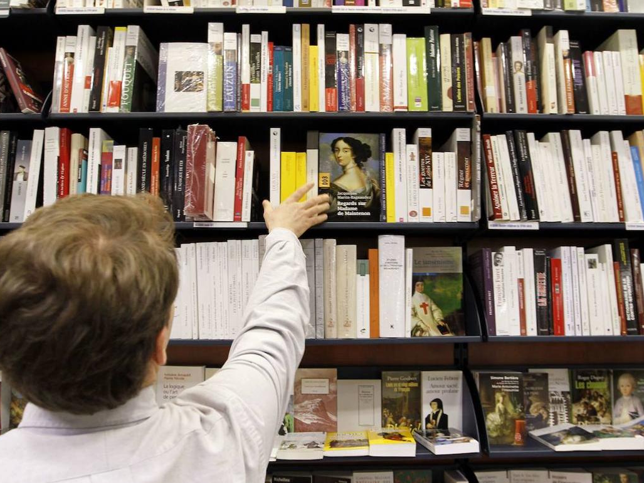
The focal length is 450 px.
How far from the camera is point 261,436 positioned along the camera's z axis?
30.0 inches

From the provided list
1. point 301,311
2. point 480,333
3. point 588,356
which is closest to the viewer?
point 301,311

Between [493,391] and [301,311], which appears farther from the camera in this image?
[493,391]

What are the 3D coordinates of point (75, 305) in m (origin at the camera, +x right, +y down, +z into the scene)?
(-0.31, 0.08, 0.57)

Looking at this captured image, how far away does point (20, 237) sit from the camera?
594 millimetres

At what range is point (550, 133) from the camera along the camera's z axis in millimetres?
1612

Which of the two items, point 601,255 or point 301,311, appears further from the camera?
point 601,255

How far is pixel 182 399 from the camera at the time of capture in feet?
2.54

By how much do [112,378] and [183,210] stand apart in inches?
39.1

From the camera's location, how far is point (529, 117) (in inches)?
62.7

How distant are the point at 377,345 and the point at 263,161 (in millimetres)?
908

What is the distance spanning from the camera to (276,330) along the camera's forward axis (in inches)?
37.6

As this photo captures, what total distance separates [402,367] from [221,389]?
1.16 meters

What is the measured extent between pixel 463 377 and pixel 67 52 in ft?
6.17

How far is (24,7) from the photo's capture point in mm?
1639

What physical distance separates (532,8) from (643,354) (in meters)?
1.45

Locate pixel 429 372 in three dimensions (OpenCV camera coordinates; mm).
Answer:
(407, 496, 1693)

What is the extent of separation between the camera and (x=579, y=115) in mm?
1603

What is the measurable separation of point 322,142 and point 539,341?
1.07m

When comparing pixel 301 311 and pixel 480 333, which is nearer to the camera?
pixel 301 311

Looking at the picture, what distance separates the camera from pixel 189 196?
4.92 feet

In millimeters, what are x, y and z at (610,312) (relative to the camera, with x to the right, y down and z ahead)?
(1001, 247, 1542)

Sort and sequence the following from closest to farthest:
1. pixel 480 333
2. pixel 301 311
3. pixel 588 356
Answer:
pixel 301 311, pixel 480 333, pixel 588 356
